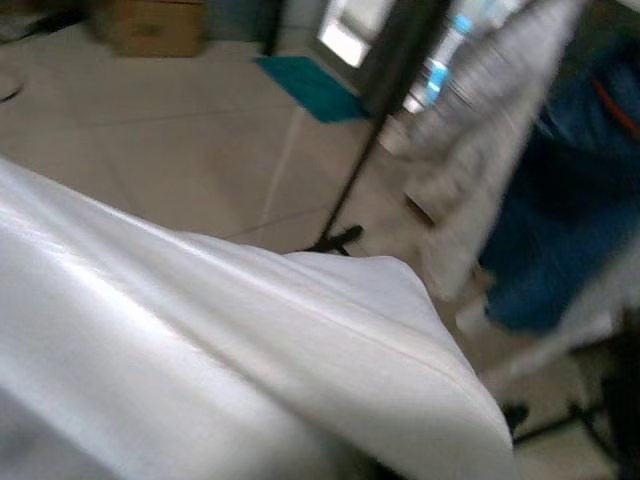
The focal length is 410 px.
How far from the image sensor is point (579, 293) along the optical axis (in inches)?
21.26

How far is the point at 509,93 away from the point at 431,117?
11.8 centimetres

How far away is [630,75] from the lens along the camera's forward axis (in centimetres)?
57.2

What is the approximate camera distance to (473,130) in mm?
612

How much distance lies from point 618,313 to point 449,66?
455 millimetres

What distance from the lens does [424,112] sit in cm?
68.9

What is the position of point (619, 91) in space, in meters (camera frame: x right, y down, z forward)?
(0.431, -0.210, 0.576)

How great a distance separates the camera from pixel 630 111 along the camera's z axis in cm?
54.7

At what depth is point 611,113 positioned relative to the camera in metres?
0.574

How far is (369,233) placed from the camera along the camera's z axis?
1233mm

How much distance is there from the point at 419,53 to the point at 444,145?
200 mm

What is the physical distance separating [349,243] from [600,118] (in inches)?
27.49

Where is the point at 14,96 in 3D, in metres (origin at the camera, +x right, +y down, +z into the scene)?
(-0.887, -0.410, 1.163)

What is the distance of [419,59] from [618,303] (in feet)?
1.696

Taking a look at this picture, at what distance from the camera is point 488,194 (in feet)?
1.910

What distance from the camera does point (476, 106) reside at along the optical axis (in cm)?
58.3

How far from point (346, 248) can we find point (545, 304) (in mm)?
664

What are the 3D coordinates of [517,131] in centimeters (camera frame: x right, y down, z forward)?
(26.5, -14.2, 53.6)
